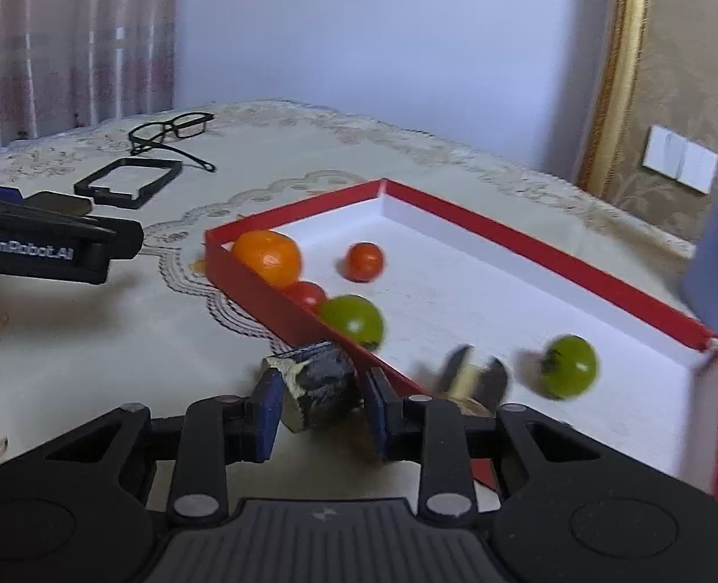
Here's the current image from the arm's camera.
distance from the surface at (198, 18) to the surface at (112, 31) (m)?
0.278 metres.

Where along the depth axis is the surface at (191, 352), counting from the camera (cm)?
21.2 centimetres.

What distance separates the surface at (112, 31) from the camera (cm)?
96.6 centimetres.

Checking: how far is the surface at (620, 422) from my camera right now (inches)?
8.1 inches.

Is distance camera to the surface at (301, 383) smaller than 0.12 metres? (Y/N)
N.

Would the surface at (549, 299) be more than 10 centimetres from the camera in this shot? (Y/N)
Y.

